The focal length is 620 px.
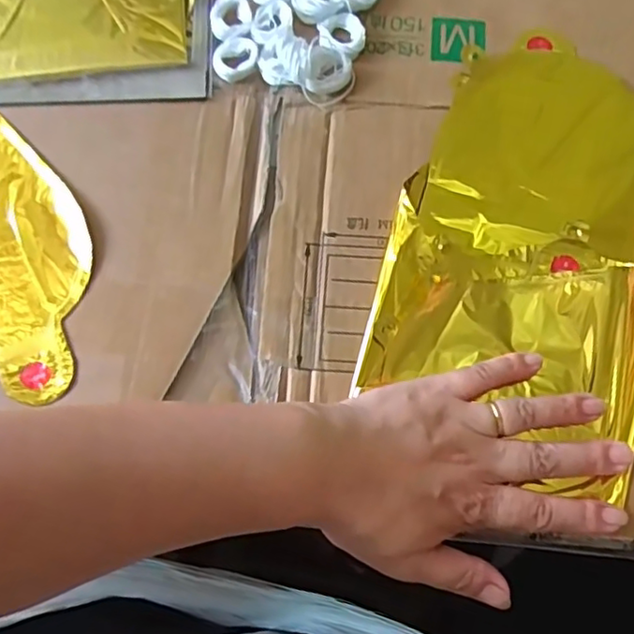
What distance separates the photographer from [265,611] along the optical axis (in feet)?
1.649

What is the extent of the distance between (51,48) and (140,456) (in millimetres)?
295

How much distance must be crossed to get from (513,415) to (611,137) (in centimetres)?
18.5

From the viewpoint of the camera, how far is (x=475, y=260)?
34.6 centimetres

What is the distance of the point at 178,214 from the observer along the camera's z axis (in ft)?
1.221

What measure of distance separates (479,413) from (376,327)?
2.87 inches

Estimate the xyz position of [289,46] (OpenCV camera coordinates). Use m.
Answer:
(-0.015, -0.157, 0.381)

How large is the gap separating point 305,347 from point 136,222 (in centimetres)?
12.3

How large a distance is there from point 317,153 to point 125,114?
11.8 centimetres

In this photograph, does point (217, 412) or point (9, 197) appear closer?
point (217, 412)

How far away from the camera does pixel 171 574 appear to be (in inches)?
20.10

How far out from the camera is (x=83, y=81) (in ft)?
1.316

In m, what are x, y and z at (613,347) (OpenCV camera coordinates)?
(0.162, 0.017, 0.326)

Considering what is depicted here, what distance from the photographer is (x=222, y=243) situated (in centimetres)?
36.6

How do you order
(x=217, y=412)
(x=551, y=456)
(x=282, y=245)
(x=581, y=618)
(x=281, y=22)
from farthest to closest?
(x=581, y=618) > (x=281, y=22) > (x=282, y=245) > (x=551, y=456) > (x=217, y=412)

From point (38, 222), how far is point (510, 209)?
269mm

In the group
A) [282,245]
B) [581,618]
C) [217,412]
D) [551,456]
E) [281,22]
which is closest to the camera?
[217,412]

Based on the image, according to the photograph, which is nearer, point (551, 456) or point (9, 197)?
point (551, 456)

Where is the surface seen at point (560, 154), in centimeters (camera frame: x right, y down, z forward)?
(14.6, -9.6, 36.9)

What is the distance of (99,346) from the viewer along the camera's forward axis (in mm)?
351

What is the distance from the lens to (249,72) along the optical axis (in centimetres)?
40.1

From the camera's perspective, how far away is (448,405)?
0.996 feet
